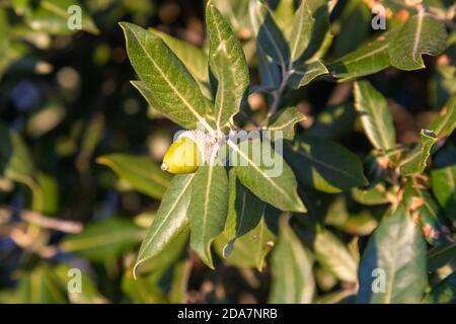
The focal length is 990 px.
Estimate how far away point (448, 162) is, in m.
0.407
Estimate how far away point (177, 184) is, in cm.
37.5
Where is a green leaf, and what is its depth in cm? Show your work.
Location: (165, 78)
Edge pixels: (123, 22), (208, 128)
Size in the image = √((208 − 123)² + (128 − 22)²) = 136 px
Physical size ≈ 5.0 cm
Distance = focal length × physical size ÷ size in the image = 990 × 5.0 ÷ 136 = 36.4 cm
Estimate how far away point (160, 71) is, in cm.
36.0
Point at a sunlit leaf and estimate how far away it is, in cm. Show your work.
Location: (208, 209)
Edge pixels: (203, 260), (213, 165)
Size in the image = √((213 − 203)² + (260 − 165)²) = 96 px
Physical size ≈ 3.4 cm
Distance = focal length × physical size ÷ size in the image = 990 × 3.4 ÷ 96 = 35.1 cm
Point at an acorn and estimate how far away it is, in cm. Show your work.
Location: (184, 154)
Edge pixels: (169, 172), (201, 134)
Size in the image = √((201 − 169)² + (172 − 134)²) = 50 px
Physical size ≈ 1.8 cm
Distance = focal length × physical size ÷ size in the image = 990 × 1.8 ÷ 50 = 35.6 cm
